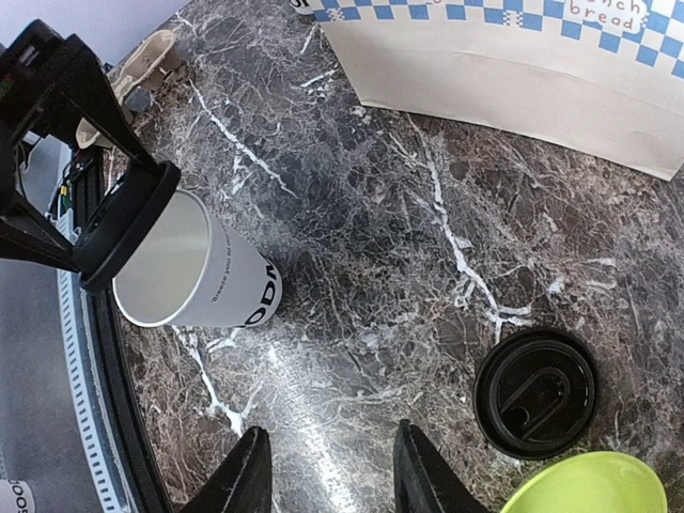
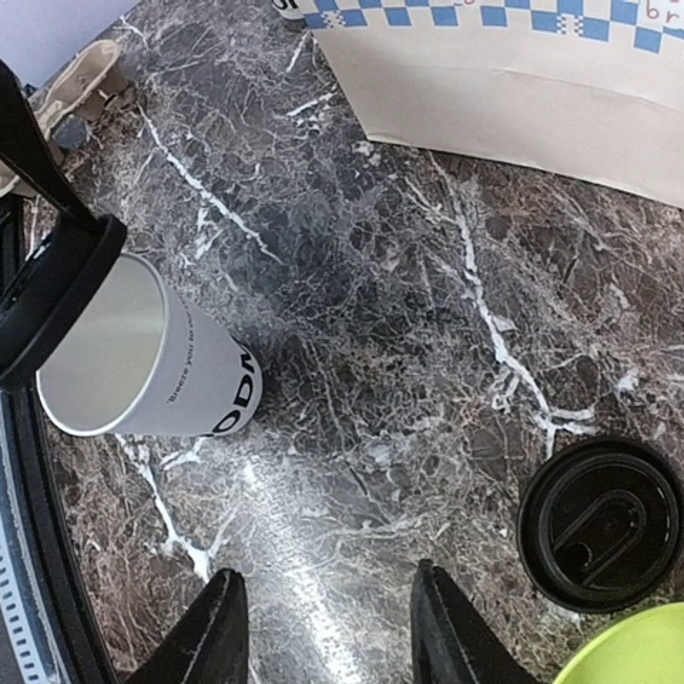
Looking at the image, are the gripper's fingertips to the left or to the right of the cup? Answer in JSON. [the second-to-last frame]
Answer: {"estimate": "right"}
